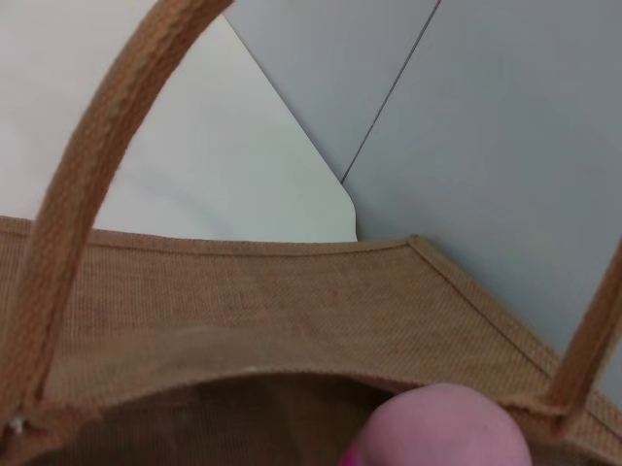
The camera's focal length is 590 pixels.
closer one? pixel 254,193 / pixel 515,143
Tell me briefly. It looks like pixel 515,143 is nearer.
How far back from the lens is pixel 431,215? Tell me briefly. Depth: 46.2 cm.
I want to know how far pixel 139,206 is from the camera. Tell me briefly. About 41.7 cm from the camera.
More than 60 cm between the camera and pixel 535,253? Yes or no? no
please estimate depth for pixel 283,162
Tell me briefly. Looks like 52.7 cm.
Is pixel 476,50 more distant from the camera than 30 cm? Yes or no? yes
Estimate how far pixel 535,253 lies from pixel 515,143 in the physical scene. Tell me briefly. 7.4 cm or so.
